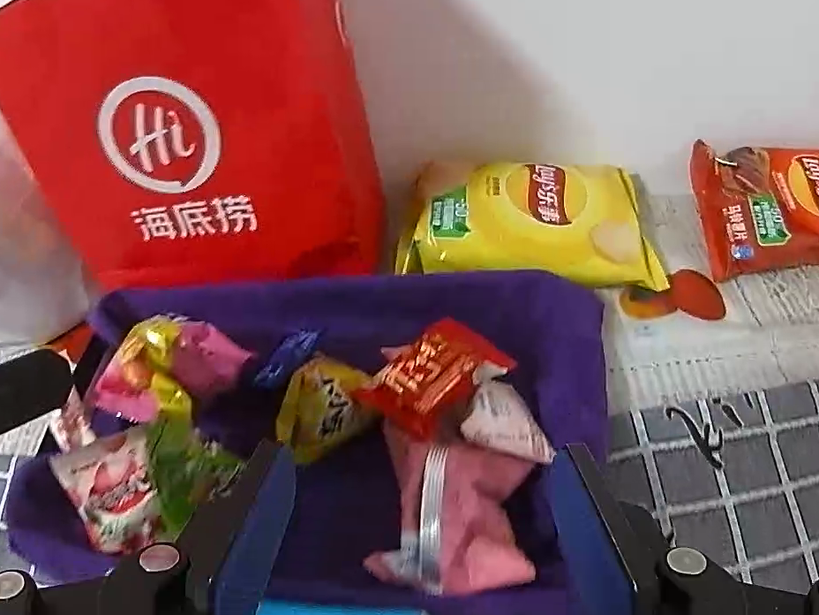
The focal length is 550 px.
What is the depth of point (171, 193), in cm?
32.2
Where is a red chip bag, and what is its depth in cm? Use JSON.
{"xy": [788, 212], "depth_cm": 35.5}
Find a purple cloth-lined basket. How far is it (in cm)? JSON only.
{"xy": [528, 305], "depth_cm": 33.3}
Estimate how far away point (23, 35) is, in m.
0.23
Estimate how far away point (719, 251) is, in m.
0.37
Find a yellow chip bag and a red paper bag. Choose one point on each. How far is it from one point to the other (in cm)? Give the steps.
Yellow chip bag: pixel (528, 221), depth ~ 36.8 cm
Red paper bag: pixel (201, 110), depth ~ 27.7 cm
Offset in the image plane ~ 20.6 cm
Depth offset = 36.8 - 27.7 = 9.1 cm
Straight-line distance = sqrt(offset in the image plane**2 + depth offset**2) = sqrt(20.6**2 + 9.1**2) = 22.5 cm
